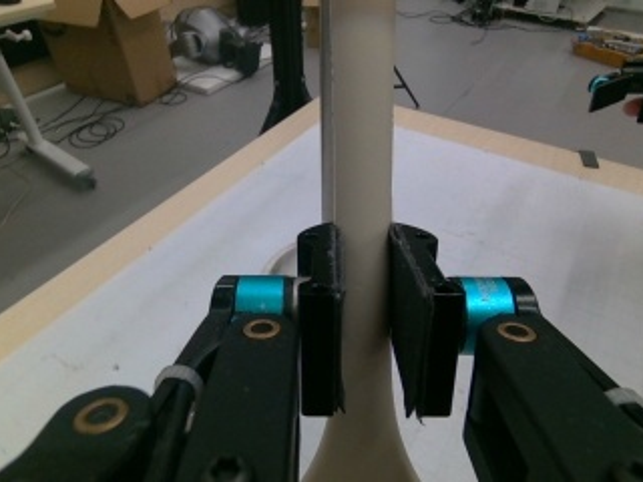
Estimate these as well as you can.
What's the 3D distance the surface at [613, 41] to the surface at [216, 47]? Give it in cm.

Roughly 231.8 centimetres.

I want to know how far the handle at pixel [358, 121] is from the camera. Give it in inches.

Roughly 3.6 inches.

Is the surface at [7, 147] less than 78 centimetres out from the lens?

No.

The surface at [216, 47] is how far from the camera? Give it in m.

Roughly 2.344 metres.

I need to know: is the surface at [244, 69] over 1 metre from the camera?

Yes.

